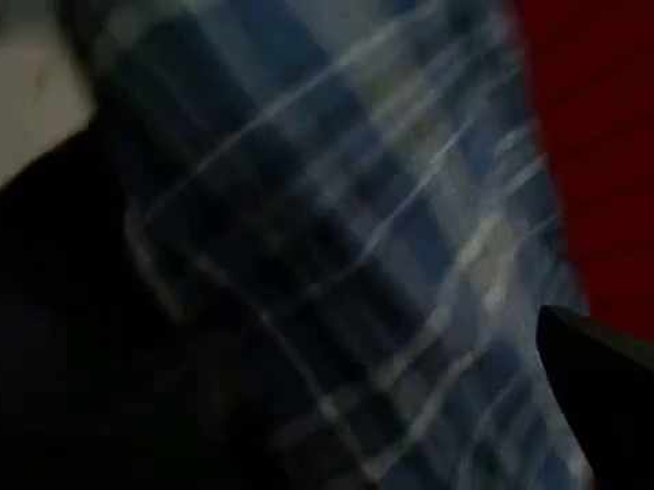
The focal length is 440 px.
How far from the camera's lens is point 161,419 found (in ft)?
0.229

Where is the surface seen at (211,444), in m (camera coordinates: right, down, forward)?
(-0.023, 0.040, 0.089)

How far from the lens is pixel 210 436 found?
8.8 cm

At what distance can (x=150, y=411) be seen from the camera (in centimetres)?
6.7

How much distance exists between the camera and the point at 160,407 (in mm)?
69

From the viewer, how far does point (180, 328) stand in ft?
0.374

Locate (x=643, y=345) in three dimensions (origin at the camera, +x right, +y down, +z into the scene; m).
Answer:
(0.058, 0.018, 0.078)

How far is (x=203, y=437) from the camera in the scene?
84 millimetres

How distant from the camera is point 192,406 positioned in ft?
0.263

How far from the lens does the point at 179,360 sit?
0.076m

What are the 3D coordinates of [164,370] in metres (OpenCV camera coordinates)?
(-0.026, 0.020, 0.072)

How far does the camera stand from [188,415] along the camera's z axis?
0.079 m
